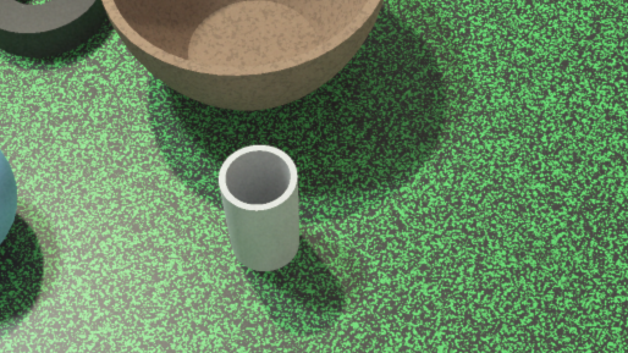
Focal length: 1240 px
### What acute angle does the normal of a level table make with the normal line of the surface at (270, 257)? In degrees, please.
88 deg

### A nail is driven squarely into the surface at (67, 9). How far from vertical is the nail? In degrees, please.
0 deg

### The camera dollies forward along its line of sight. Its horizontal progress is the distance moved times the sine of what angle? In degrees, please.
34 deg

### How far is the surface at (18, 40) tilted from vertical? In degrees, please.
0 deg

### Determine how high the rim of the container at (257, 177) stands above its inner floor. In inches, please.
2 in

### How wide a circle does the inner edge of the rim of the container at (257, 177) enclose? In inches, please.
1 in

